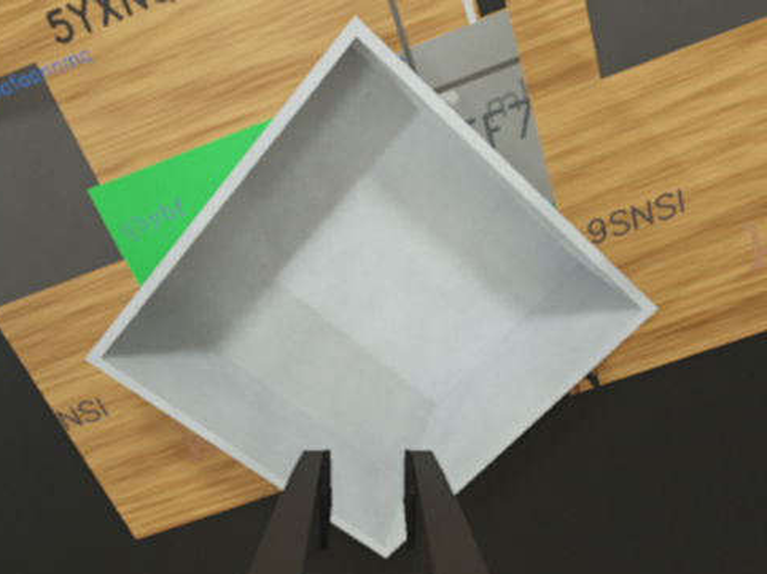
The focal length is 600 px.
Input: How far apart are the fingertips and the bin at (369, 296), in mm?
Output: I estimate 164 millimeters.
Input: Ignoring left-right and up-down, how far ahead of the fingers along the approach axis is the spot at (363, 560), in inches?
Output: Around 6.8 inches to go.
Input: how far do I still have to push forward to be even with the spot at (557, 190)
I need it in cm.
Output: Approximately 17.0 centimeters.
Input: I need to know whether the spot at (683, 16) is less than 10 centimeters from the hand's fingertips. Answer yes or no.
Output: No
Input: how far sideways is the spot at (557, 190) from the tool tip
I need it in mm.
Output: About 92 millimeters right.
